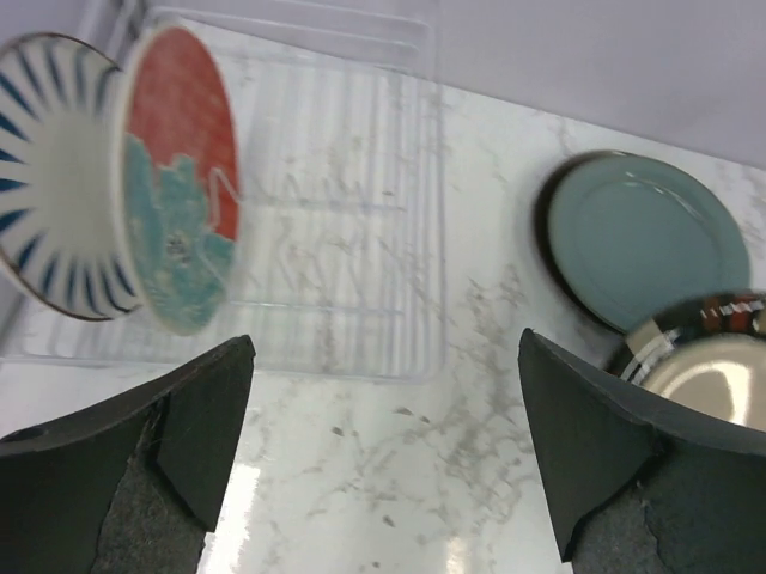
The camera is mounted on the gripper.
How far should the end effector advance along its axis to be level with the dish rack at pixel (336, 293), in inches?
8.2
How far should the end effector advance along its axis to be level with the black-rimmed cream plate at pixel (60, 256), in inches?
5.4
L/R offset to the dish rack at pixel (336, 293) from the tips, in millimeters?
49 left
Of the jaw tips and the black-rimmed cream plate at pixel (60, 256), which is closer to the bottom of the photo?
the jaw tips
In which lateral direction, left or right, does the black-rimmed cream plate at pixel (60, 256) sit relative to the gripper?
left
